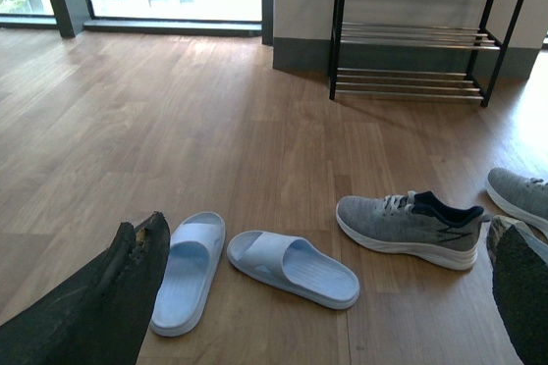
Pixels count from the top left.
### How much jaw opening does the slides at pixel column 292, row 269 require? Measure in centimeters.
The slides at pixel column 292, row 269: about 9.2 centimeters.

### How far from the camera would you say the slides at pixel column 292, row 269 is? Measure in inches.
It's about 26.0 inches away.

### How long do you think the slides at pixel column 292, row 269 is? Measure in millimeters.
I'd say 241 millimeters.

